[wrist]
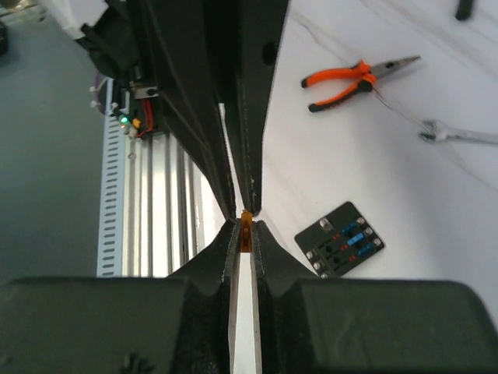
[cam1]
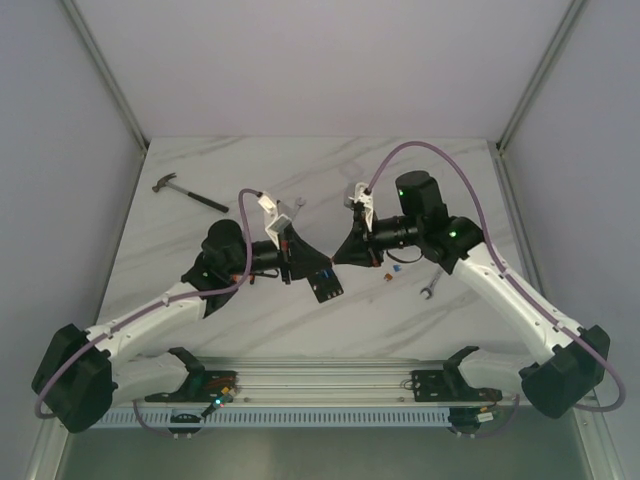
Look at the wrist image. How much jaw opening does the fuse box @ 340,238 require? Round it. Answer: 9 centimetres or so.
